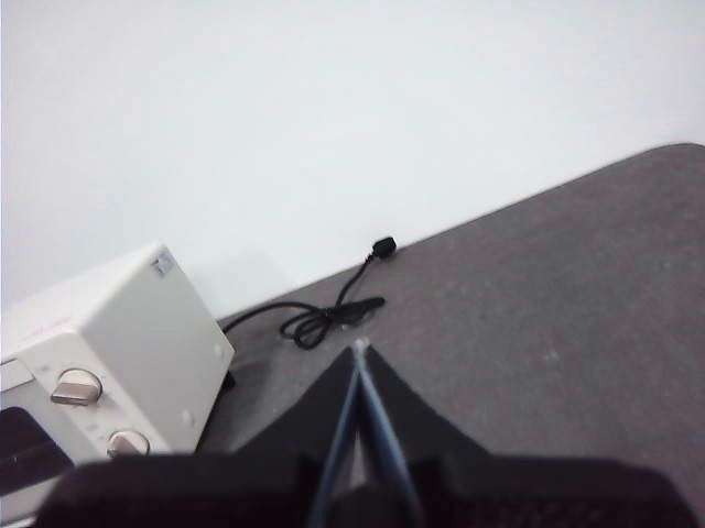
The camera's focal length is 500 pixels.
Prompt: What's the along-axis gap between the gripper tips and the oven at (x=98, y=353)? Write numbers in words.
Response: Twenty-five centimetres

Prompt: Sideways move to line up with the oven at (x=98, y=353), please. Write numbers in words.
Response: Twenty-two centimetres left

